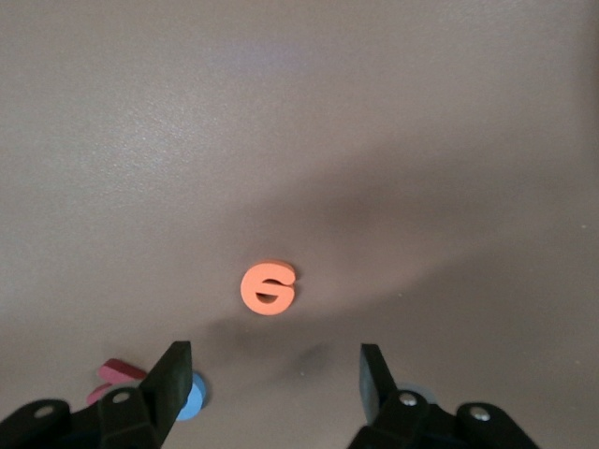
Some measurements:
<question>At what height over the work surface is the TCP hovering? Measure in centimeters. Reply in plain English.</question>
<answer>The tips are 1.8 centimeters up.</answer>
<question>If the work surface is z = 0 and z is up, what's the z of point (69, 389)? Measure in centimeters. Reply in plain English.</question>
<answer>Its height is 0.0 centimeters.</answer>
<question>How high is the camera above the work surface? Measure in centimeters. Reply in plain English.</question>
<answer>The camera is at 17.1 centimeters.</answer>
